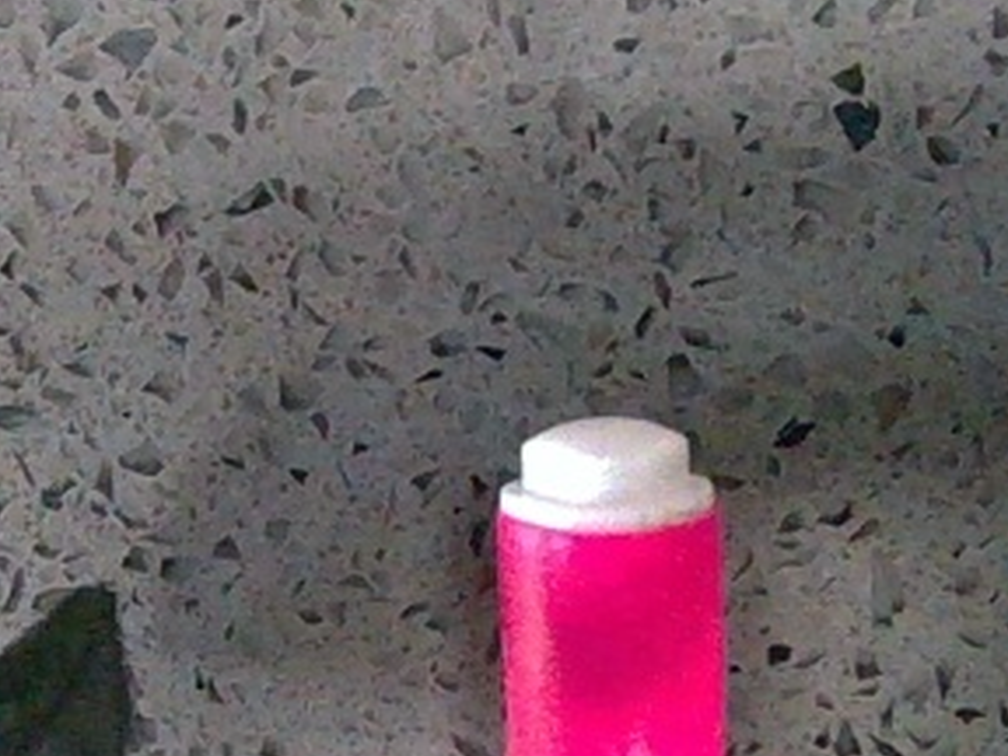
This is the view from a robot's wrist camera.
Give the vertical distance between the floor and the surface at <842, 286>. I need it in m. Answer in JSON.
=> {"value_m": 0.000}
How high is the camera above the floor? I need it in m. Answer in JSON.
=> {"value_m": 0.102}
